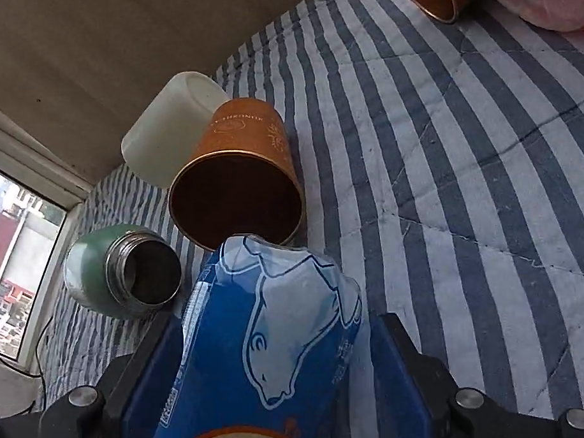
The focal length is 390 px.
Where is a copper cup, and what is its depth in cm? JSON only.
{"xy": [239, 182], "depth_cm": 23.0}
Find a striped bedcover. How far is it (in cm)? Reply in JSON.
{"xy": [561, 211], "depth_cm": 11.2}
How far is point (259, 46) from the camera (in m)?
0.404
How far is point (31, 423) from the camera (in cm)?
6.8
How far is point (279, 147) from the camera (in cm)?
20.8
